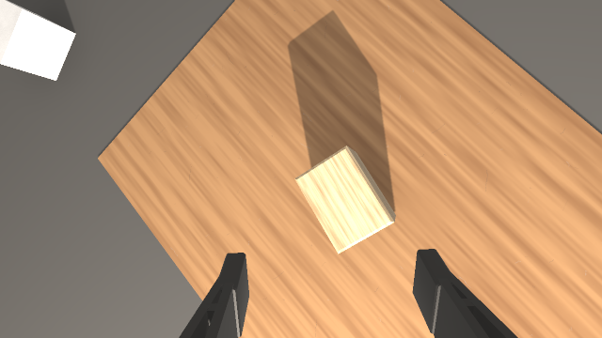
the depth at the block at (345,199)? Around 19.6 cm.
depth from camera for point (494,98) That's 22.1 cm.
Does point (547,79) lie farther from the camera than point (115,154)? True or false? False
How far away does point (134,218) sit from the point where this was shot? It's 29.4 cm away.
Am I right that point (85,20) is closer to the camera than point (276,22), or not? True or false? False
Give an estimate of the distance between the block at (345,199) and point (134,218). About 19.3 cm apart.
